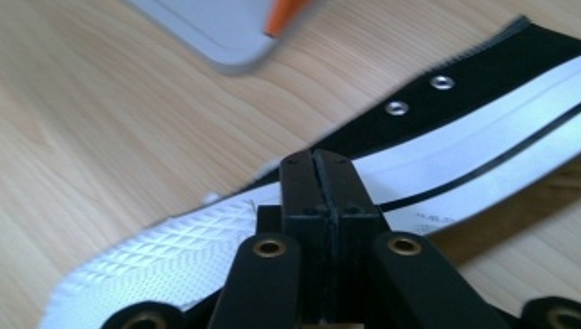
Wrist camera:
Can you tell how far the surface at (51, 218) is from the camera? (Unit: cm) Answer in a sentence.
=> From the lens, the surface at (51, 218) is about 20.5 centimetres away.
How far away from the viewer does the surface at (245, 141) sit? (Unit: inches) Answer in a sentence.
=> Along the camera's viewing axis, the surface at (245, 141) is 8.4 inches out.
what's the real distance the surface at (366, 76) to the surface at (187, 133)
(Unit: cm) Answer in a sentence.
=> A string stretched from the surface at (366, 76) to the surface at (187, 133) would measure 10.5 centimetres.
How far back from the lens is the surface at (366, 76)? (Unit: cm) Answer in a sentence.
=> From the lens, the surface at (366, 76) is about 22.0 centimetres away.
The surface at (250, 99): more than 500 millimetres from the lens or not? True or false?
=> False.
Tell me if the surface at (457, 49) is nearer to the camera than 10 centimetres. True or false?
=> False.
